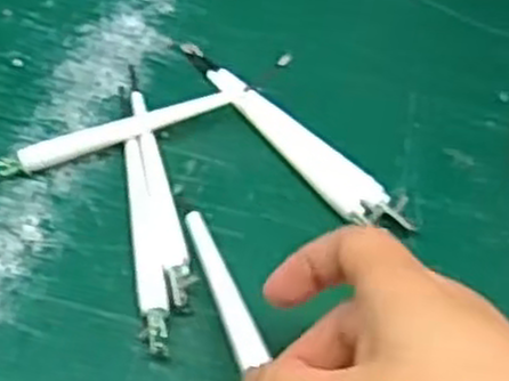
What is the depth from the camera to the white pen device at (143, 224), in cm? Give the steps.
Edges: (129, 98), (162, 357)
True span across the line of sight: about 11.8 cm
Span in the image = sqrt((162 - 129)^2 + (357 - 98)^2) = 261 px
Focal length: about 880 px
Depth = focal length * true span / span in the image = 880 * 11.8 / 261 = 39.8 cm
